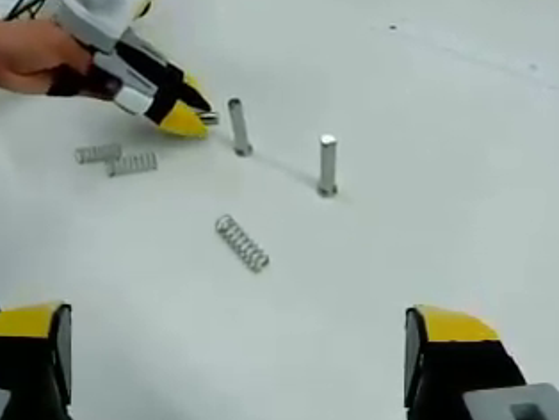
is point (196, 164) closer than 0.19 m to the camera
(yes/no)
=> No
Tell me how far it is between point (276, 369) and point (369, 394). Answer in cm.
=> Around 6.1 cm.
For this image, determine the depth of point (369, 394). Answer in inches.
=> The camera is 8.3 in from point (369, 394).
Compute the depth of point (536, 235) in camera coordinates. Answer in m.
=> It's about 0.261 m away.
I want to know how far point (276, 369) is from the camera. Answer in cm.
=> About 22.6 cm from the camera.
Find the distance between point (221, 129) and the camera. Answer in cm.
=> Close to 37.2 cm.
